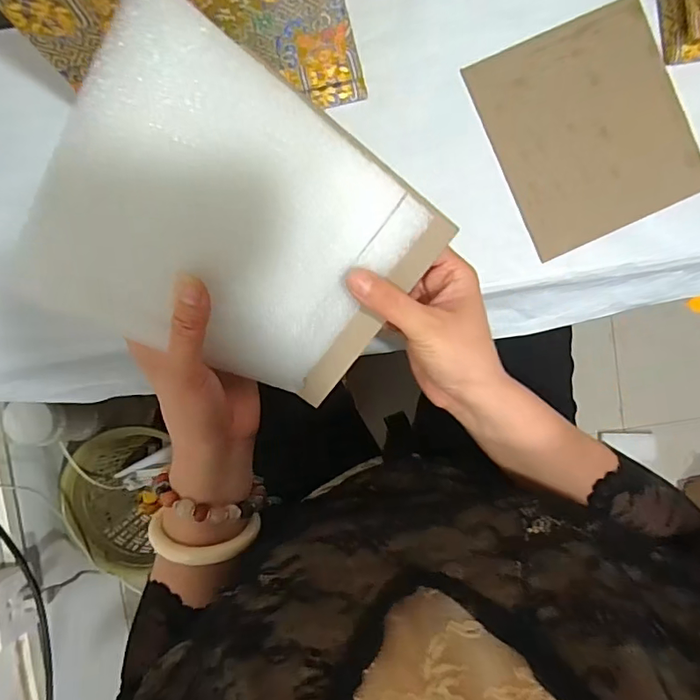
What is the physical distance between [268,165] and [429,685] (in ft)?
0.85

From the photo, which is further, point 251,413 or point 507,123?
point 507,123

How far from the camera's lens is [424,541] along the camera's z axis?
0.915 feet

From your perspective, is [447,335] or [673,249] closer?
[447,335]

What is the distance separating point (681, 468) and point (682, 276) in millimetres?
864

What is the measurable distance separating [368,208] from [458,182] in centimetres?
15.6

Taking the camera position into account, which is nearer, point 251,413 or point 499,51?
point 251,413

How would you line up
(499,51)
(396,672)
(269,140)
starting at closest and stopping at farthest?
(396,672), (269,140), (499,51)

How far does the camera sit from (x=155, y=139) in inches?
9.77

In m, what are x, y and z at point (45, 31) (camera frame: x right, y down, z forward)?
(-0.165, -0.171, 0.307)

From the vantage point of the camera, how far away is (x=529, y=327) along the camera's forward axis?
48.8 cm

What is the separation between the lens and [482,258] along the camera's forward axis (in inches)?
16.79

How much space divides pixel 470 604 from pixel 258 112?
26.2cm

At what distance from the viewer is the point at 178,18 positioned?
0.745ft

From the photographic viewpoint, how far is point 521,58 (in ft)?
1.40

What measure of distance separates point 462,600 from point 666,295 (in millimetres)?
390

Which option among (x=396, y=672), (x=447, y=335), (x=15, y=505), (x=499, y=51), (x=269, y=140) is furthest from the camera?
(x=15, y=505)

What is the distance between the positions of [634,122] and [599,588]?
37.1cm

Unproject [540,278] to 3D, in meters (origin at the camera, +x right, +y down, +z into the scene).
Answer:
(0.161, -0.056, 0.419)

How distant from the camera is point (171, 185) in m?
0.27

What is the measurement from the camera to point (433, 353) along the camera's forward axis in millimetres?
324

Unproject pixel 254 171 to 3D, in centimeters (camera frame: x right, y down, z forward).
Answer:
(-4.7, -8.8, 27.1)

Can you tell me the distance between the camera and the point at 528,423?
338 mm
